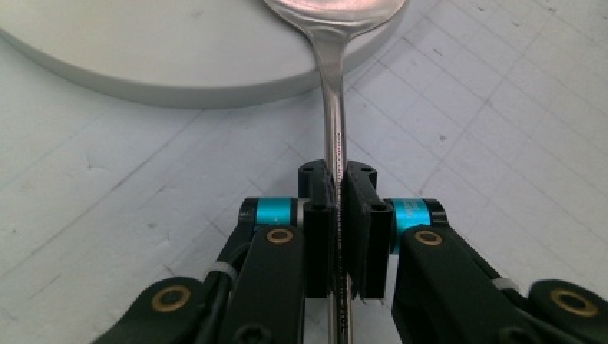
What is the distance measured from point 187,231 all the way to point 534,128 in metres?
0.151

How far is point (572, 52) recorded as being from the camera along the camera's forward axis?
15.7 centimetres

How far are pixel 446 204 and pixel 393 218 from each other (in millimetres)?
54

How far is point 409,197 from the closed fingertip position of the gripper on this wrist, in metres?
0.031

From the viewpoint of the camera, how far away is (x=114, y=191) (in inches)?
4.09

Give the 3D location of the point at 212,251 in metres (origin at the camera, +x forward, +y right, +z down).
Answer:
(0.102, -0.030, 0.026)

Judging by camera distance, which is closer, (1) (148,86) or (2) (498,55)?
(1) (148,86)

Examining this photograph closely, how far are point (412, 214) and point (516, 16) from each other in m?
0.148

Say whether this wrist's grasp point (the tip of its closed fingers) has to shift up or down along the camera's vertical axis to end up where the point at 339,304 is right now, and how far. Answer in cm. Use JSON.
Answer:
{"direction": "down", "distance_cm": 2.8}

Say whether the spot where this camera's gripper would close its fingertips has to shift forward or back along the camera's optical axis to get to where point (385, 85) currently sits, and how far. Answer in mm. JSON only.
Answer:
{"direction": "forward", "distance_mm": 20}

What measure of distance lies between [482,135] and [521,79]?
0.134ft

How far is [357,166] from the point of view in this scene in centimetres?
9.3

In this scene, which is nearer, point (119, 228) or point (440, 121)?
point (119, 228)

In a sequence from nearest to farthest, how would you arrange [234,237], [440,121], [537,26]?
[234,237], [440,121], [537,26]

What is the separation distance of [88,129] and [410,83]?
12.8 centimetres

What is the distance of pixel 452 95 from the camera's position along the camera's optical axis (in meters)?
0.137

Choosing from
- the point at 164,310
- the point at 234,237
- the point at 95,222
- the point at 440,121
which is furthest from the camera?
the point at 440,121

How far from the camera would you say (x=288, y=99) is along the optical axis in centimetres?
12.5

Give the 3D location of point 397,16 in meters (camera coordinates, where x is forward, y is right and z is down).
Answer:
(0.136, 0.041, -0.069)

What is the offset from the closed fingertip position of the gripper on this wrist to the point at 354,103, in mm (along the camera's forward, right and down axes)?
(15, 11, -36)

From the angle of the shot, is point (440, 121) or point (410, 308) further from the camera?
point (440, 121)

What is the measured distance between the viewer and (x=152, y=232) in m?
0.101

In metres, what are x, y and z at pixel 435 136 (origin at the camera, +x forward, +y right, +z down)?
(0.129, 0.054, -0.015)

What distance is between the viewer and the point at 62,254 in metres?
0.096

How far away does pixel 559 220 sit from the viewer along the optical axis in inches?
4.89

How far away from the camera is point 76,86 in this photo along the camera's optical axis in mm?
114

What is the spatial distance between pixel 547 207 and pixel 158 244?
0.148 meters
